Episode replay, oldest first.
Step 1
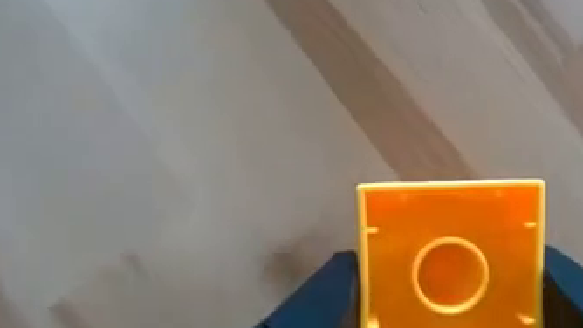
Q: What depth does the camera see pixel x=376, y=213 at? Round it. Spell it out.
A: Nine centimetres
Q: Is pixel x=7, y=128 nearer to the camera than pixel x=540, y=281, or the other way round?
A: Pixel x=540, y=281
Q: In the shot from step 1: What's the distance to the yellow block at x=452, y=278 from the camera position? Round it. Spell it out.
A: Nine centimetres
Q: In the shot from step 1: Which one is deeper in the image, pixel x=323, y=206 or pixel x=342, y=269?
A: Pixel x=323, y=206
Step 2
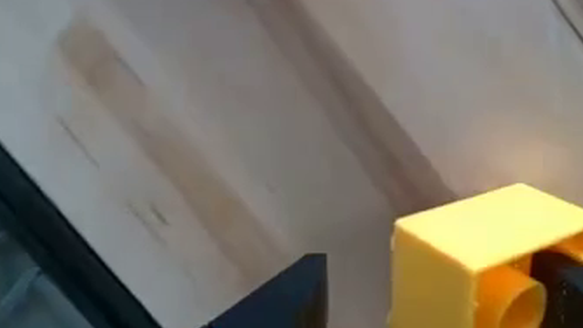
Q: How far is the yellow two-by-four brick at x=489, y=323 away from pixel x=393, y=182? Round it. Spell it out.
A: Four centimetres
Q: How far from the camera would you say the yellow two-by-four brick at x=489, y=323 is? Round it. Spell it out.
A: Nine centimetres
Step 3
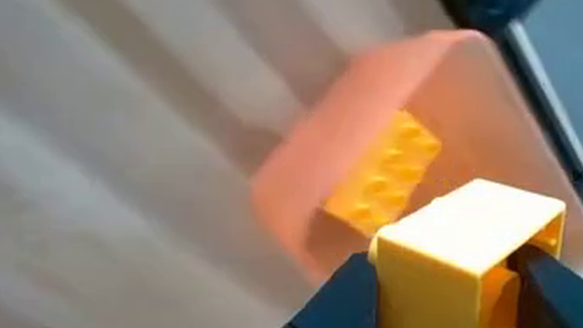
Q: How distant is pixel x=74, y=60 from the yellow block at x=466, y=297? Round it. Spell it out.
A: Nineteen centimetres
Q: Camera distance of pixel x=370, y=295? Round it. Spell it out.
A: Eight centimetres
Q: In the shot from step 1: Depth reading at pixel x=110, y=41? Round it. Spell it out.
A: Fifteen centimetres
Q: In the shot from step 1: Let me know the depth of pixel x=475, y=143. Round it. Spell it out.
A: Fourteen centimetres
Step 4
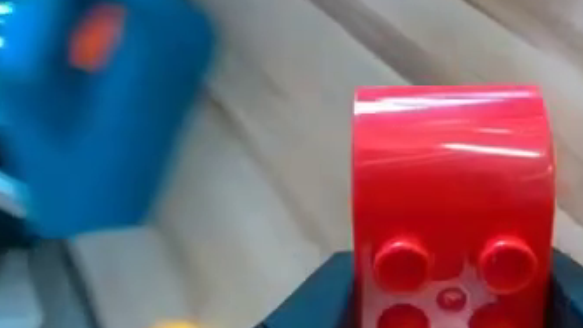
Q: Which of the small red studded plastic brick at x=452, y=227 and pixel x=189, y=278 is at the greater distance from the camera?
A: Pixel x=189, y=278
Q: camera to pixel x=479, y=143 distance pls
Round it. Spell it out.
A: Eight centimetres
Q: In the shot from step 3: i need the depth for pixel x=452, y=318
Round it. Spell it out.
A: Eight centimetres
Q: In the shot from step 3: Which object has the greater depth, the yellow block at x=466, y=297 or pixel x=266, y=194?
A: Pixel x=266, y=194
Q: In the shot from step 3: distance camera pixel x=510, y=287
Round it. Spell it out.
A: Nine centimetres
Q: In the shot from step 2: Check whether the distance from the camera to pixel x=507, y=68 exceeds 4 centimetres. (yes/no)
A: Yes
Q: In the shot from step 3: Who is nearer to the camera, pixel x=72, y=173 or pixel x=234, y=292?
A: Pixel x=72, y=173
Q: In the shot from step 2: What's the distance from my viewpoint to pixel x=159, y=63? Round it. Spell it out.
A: Thirteen centimetres
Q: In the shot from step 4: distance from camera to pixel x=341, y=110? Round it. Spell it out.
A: Twenty-nine centimetres
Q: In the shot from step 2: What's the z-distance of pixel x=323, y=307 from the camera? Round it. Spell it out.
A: Ten centimetres
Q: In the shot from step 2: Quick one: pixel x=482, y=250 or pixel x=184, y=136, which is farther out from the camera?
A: Pixel x=184, y=136
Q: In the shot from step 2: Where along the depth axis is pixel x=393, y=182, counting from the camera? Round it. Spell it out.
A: Twelve centimetres
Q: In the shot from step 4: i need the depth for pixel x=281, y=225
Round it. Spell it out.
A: Thirty-two centimetres
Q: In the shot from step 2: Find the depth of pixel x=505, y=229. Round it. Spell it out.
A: Nine centimetres
